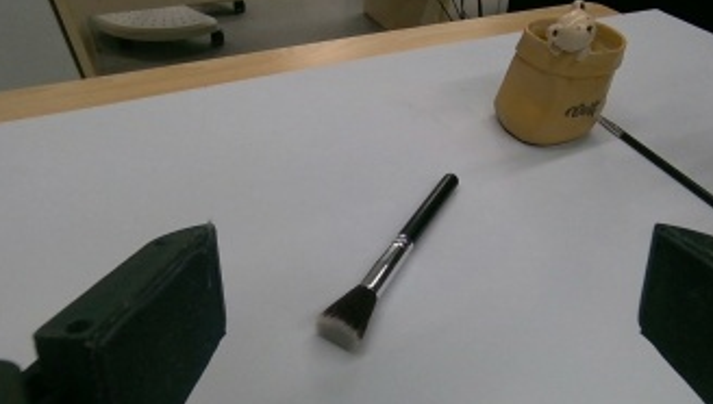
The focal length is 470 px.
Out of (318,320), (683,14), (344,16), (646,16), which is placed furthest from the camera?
(344,16)

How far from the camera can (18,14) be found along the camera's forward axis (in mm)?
1183

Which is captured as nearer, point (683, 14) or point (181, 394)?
point (181, 394)

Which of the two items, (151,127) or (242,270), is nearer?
(242,270)

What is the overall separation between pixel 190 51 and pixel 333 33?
58.9cm

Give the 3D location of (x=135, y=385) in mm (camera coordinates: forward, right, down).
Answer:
(65, -30, 25)

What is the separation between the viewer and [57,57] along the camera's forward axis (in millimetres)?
1278

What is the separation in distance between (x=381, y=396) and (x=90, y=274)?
0.171 metres

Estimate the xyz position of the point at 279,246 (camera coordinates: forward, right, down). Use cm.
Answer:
(28.2, -4.5, 2.7)

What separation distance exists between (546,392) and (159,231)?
9.13 inches

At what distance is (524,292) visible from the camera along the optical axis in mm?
259

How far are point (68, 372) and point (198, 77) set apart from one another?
457mm

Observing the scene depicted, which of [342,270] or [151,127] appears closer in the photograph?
[342,270]

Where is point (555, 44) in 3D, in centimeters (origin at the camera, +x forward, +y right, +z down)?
(31.7, 13.6, -10.8)

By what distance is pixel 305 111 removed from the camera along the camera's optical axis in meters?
0.397

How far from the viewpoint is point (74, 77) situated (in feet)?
4.344

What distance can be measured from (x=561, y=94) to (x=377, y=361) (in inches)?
9.31

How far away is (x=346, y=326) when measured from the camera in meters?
0.224

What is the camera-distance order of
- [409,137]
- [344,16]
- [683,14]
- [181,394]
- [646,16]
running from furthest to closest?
[344,16] → [683,14] → [646,16] → [409,137] → [181,394]

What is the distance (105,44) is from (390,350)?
80.33 inches

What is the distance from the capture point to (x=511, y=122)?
368mm

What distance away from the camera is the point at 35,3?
119.0cm

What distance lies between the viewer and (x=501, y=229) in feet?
0.974
